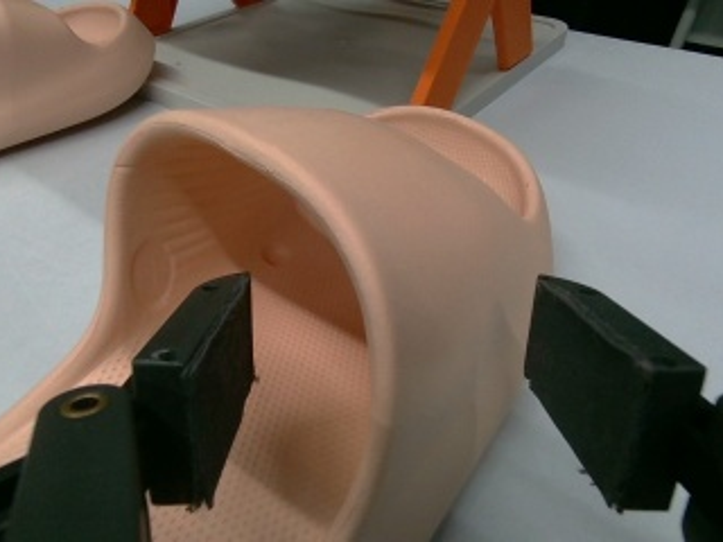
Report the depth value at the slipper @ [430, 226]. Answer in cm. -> around 10.2 centimetres
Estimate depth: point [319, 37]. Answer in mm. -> around 354 millimetres
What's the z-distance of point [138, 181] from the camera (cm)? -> around 11.4 centimetres
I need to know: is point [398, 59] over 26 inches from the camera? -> no
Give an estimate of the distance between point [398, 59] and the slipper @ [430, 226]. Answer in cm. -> around 25.5 centimetres
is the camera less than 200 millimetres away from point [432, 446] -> yes
